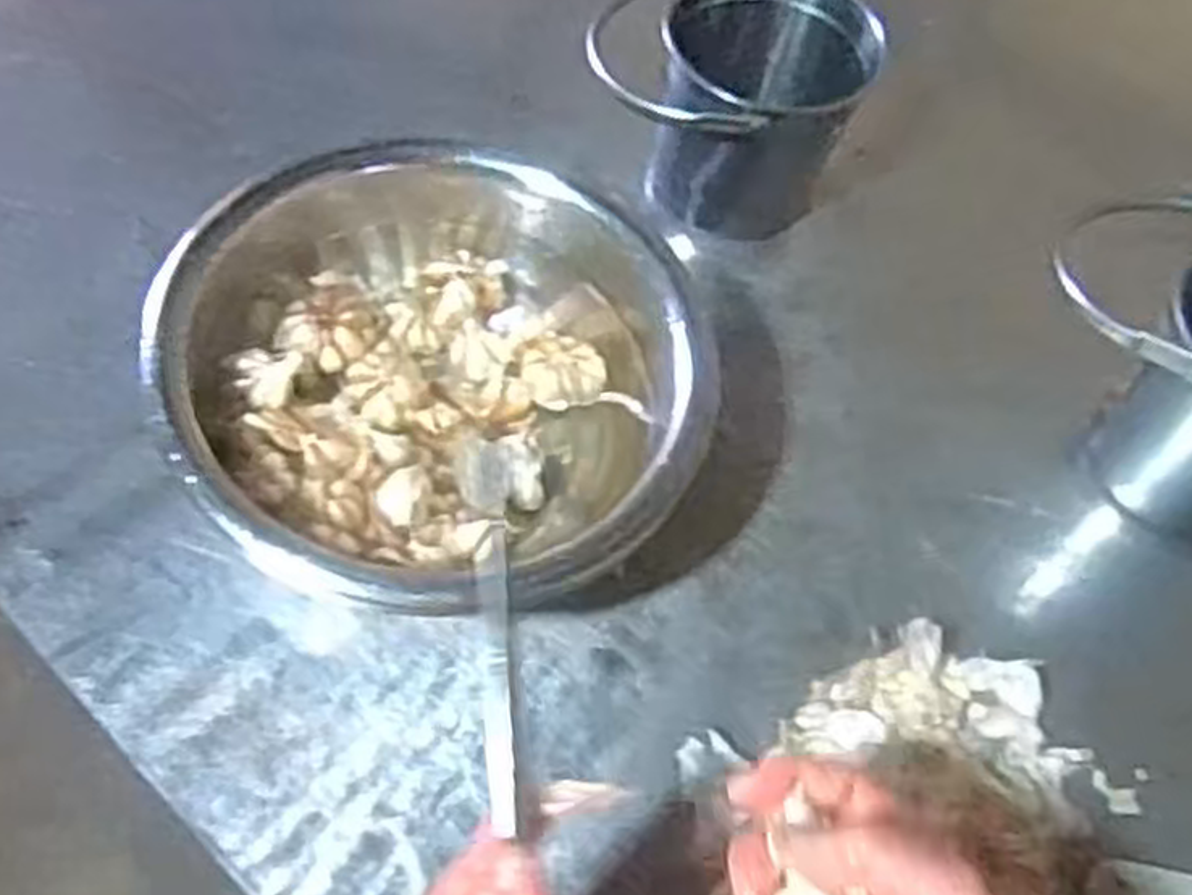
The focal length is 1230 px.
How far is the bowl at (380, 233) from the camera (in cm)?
68.7
